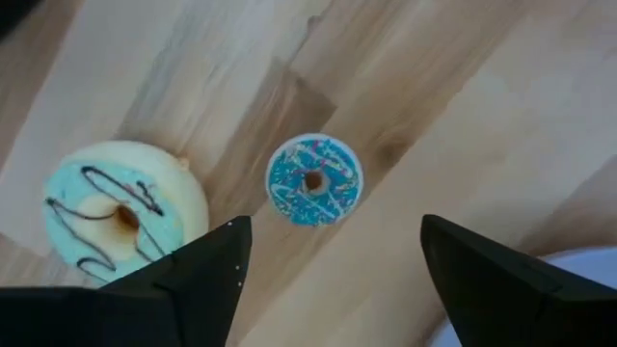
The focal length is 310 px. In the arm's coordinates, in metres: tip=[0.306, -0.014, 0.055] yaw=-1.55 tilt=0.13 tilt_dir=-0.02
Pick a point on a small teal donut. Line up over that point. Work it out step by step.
Small teal donut: pixel (312, 181)
Going straight down, the gripper lands at: (331, 196)
Gap right in the image ≈ -0.009 m
Gap up in the image ≈ 0.007 m
Image right, in the arm's axes = (cos(yaw), sin(yaw)) = (cos(-1.55), sin(-1.55)) = (0.021, -1.000)
Image up, in the arm's axes = (-sin(yaw), cos(yaw)) = (1.000, 0.021)
Move = gap right * image right + gap up * image up = -0.009 * (0.021, -1.000) + 0.007 * (1.000, 0.021) = (0.007, 0.009) m
New position = tip + move = (0.306, -0.014) + (0.007, 0.009) = (0.313, -0.005) m
Length of the move = sqrt(0.007^2 + 0.009^2) = 0.011 m
Lined up already (within 0.02 m)? 0.011 < 0.02, so yes
